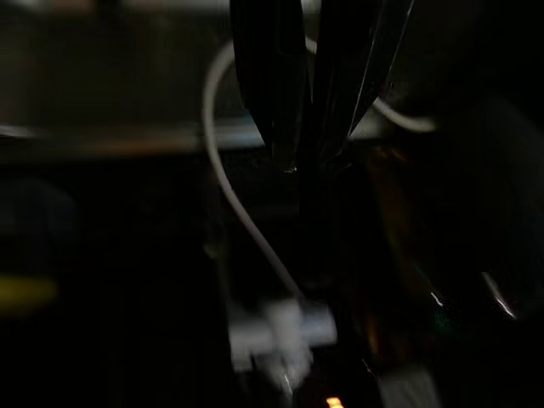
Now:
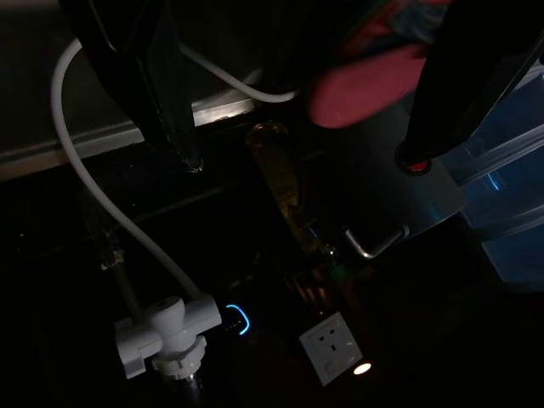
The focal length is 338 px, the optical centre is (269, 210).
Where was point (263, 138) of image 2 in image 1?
[384, 164]
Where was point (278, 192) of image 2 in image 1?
[389, 222]
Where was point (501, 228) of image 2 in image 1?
out of view
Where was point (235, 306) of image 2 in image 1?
hidden
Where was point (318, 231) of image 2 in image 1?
[426, 273]
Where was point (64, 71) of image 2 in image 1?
[219, 68]
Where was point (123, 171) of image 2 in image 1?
[244, 169]
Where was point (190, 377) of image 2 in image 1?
[290, 393]
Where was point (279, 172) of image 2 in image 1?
[393, 202]
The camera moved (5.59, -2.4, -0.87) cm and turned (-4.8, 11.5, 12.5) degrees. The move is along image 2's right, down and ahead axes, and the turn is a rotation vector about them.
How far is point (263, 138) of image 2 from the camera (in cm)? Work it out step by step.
In image 1: (384, 164)
Lens distortion: small
Without the rotation = (384, 164) rotated by (4.8, -11.5, -12.5) degrees = (299, 121)
Disparity in x = 299 - 263 = 36 px
Pixels from centre = 299 - 269 = 30 px
Depth = (focal length * move right - pixels from centre * move ahead) / disparity = (338 * 5.59 - 30 * (-0.87)) / 36 = (1889.42 - (-26.1)) / 36 = 1915.52 / 36 = 53.2 cm
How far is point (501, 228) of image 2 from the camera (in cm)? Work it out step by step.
In image 1: out of view, so can't triangulate
Depth by eye: about 52.1 cm
